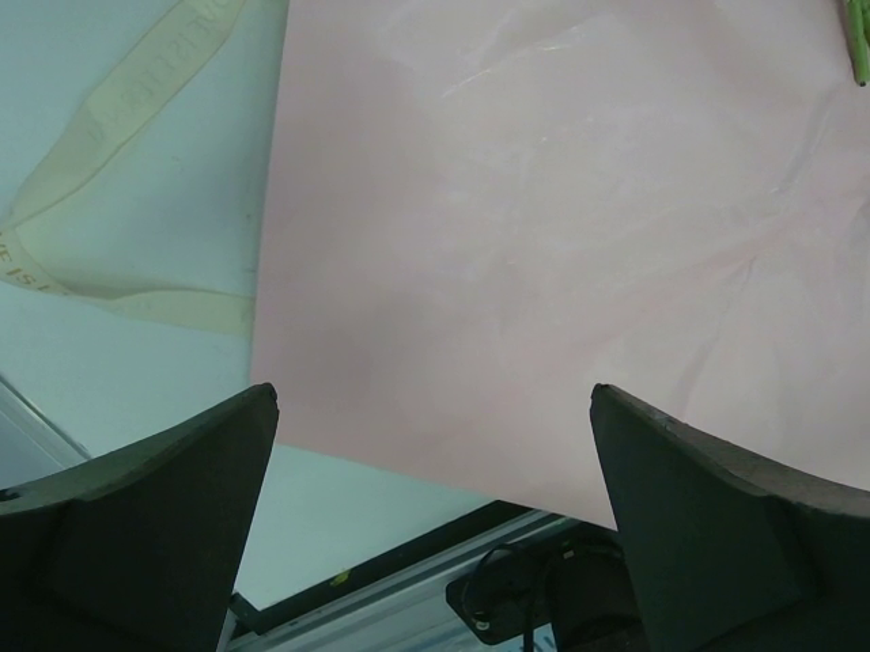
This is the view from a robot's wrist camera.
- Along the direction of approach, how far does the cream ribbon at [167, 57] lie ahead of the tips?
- ~17.8 cm
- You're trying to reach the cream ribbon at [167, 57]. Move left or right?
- Left
